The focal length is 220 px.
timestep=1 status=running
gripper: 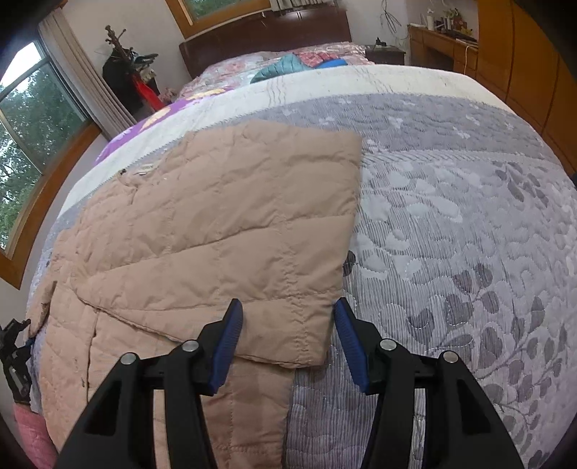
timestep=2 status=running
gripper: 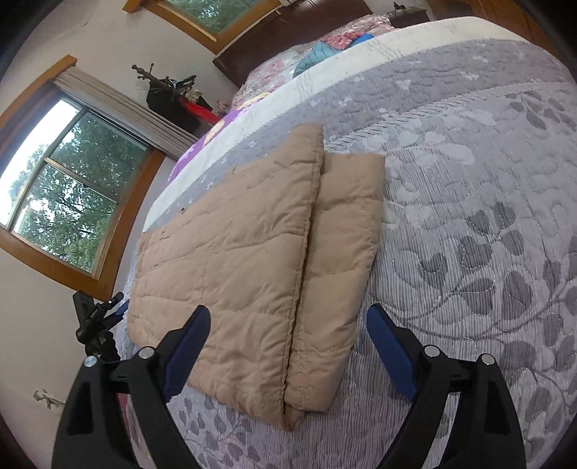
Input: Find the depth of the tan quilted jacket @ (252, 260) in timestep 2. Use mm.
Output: 170 mm
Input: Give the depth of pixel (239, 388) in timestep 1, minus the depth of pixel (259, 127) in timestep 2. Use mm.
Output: -266 mm
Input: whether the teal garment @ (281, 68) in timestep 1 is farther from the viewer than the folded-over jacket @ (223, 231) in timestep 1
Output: Yes
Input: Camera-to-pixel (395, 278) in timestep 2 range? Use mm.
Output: 129 mm
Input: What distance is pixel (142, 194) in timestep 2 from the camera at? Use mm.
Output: 1540 mm
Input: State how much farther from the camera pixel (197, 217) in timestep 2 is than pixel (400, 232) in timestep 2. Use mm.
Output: 151 mm
